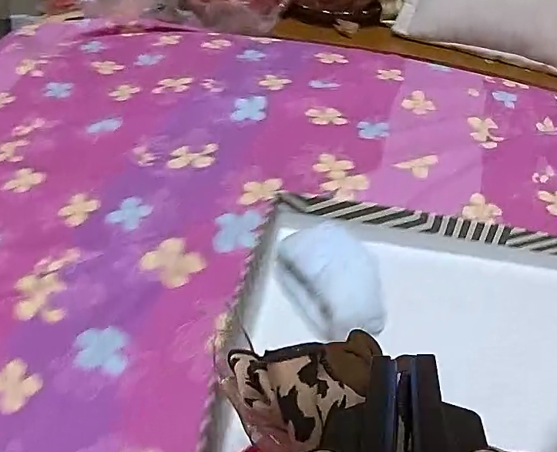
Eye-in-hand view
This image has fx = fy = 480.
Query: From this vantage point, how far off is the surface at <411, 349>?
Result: The camera is 292 mm from the surface at <411, 349>.
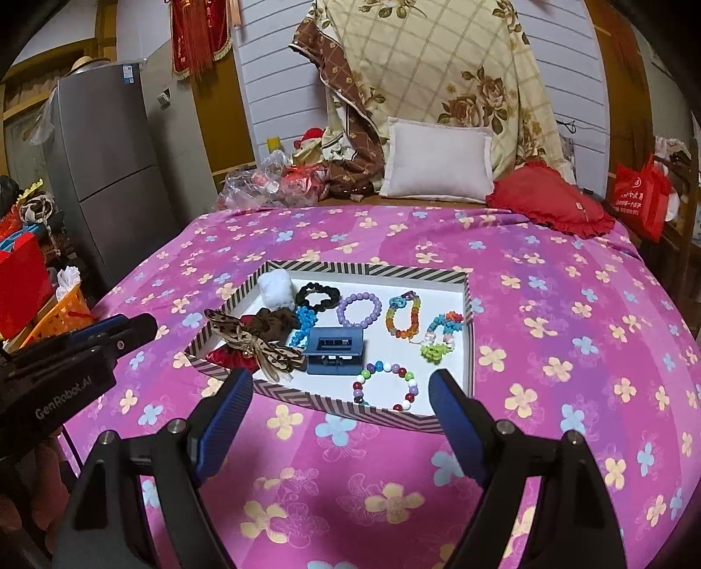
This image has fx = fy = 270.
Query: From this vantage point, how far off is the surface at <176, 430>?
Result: The camera is 68 mm from the surface at <176, 430>.
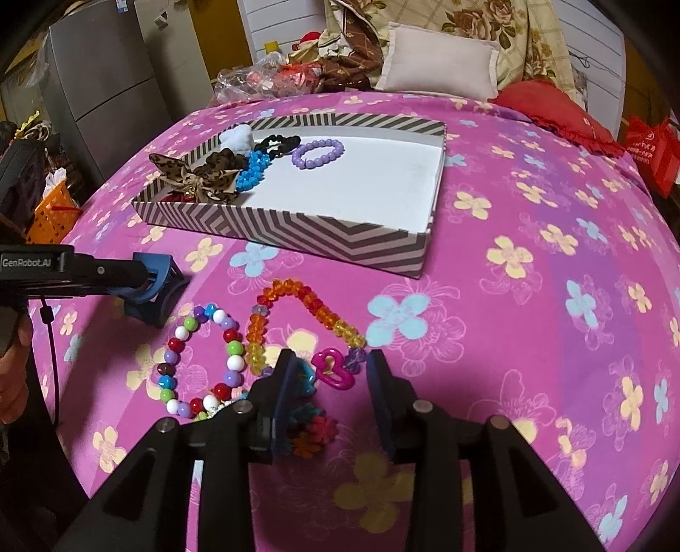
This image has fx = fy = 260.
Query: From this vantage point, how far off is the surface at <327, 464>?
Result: The camera is 101 mm from the surface at <327, 464>.
